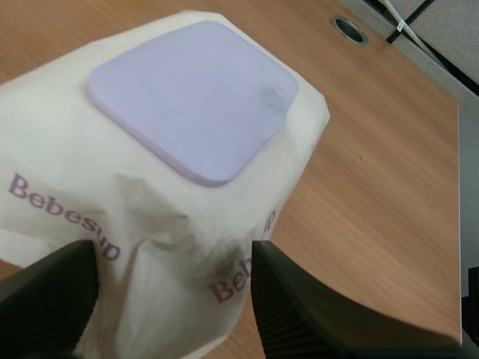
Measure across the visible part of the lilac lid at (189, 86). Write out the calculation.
Real size: about 6.8 cm
Opposite edges: (140, 46), (262, 146)
Size in the image = sqrt((262 - 140)^2 + (146 - 46)^2) = 158 px
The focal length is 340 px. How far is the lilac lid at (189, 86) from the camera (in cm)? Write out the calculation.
Distance = focal length * real size / size in the image = 340 * 6.8 / 158 = 14.6 cm
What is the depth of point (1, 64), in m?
0.199
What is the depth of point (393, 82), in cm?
49.8
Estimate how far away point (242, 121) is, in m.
0.145
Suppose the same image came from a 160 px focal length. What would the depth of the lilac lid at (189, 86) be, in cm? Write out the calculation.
Distance = focal length * real size / size in the image = 160 * 6.8 / 158 = 6.9 cm
